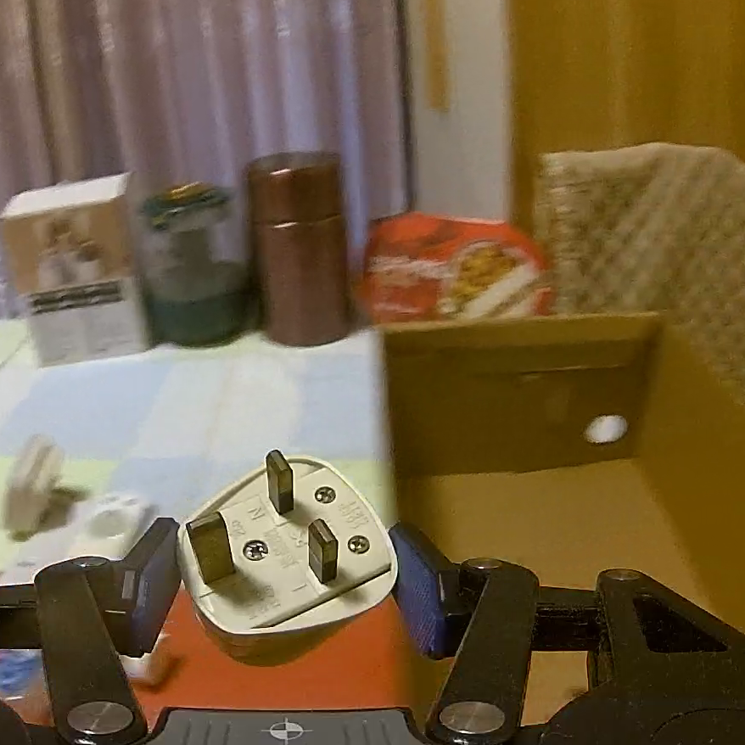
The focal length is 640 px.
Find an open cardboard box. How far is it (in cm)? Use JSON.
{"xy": [584, 492], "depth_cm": 43.5}
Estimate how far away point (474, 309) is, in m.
0.631
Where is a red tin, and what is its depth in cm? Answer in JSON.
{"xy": [456, 271], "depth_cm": 63.1}
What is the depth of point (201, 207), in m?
0.644
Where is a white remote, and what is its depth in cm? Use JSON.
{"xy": [117, 518], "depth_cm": 45.1}
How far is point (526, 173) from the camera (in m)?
0.679
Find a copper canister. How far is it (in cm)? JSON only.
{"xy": [295, 246], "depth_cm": 64.1}
